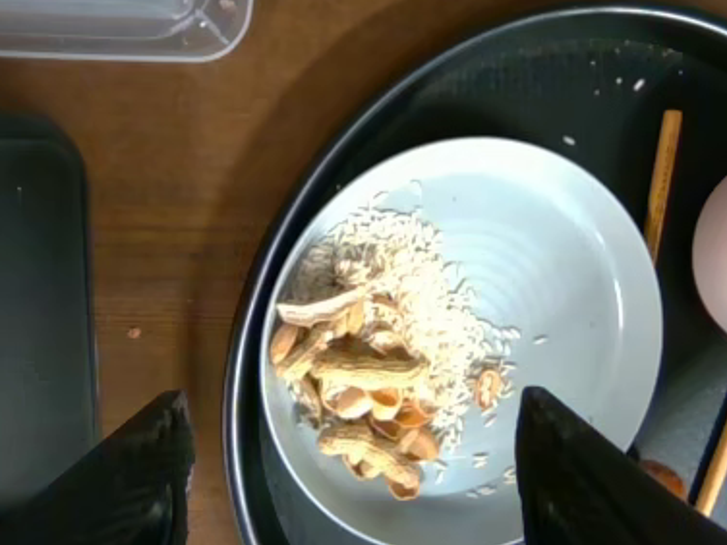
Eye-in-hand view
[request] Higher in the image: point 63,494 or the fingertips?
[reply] The fingertips are higher in the image.
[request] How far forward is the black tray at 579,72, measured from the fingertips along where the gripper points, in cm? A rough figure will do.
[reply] 22 cm from the fingertips.
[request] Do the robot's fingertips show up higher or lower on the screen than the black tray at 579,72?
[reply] In the picture, the robot's fingertips appear lower than the black tray at 579,72.
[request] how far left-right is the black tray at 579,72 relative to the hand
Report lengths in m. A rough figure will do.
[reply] It's 0.10 m to the right.
